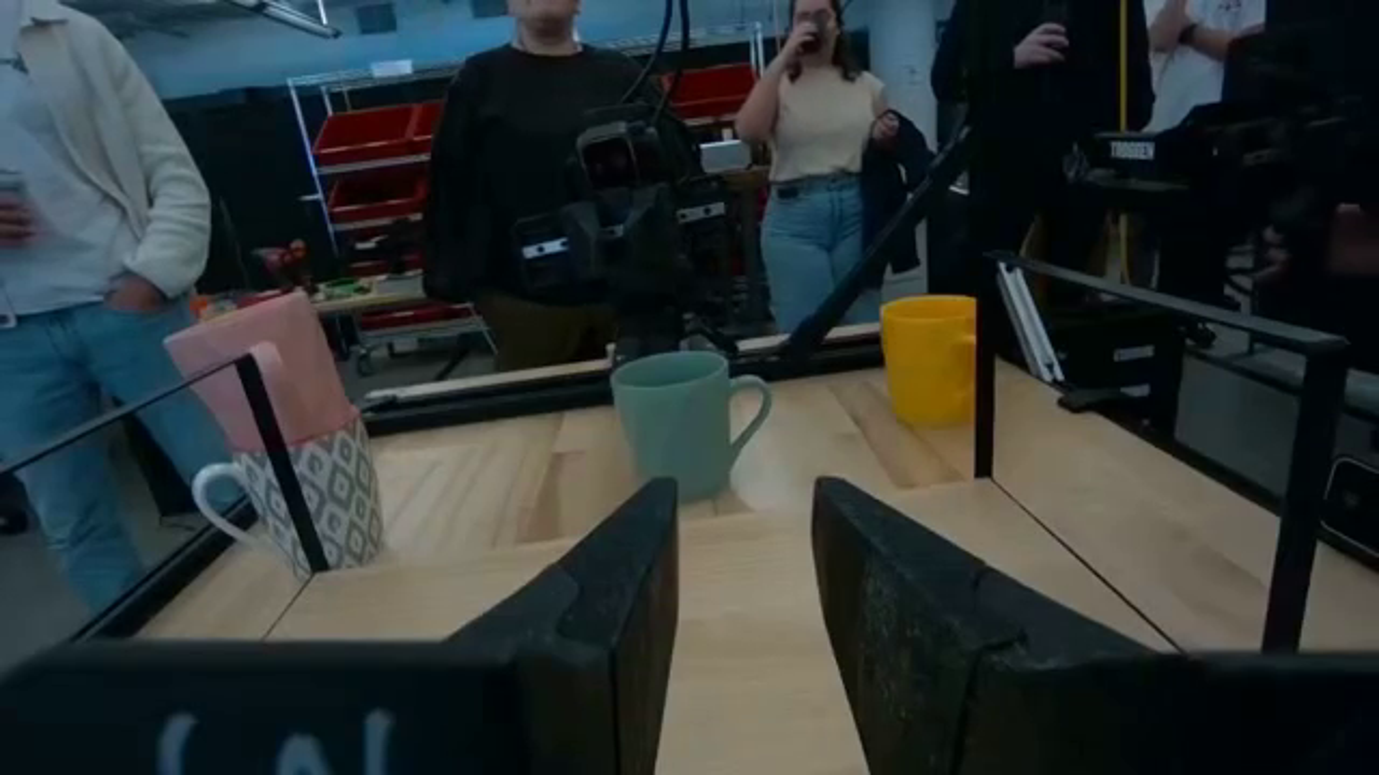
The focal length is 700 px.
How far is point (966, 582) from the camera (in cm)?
7.1
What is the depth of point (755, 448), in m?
0.651
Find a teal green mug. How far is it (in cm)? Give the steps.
Location: (669, 410)
Opposite edges: (613, 375), (740, 451)
Span in the image = √((740 − 613)² + (451 − 375)²) = 148 px
True span ≈ 11.8 cm
Distance = focal length × true span / span in the image = 700 × 11.8 / 148 = 55.8 cm
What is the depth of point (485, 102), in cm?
115.3
